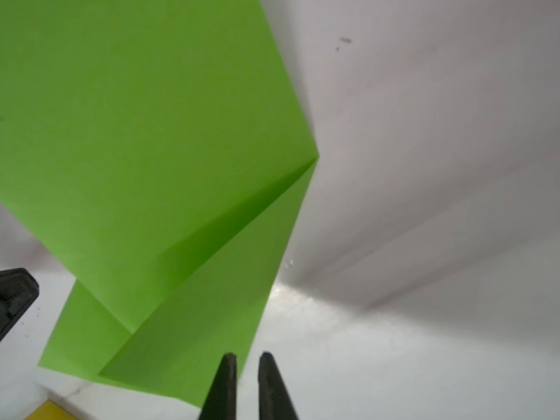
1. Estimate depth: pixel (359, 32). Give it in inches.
It's 3.3 inches away.
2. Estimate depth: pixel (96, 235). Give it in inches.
It's 3.3 inches away.
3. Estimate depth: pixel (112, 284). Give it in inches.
It's 3.6 inches away.
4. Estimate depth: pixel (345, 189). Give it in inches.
It's 3.9 inches away.
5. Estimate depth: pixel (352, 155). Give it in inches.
It's 3.7 inches away.
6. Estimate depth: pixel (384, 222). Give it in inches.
It's 3.9 inches away.
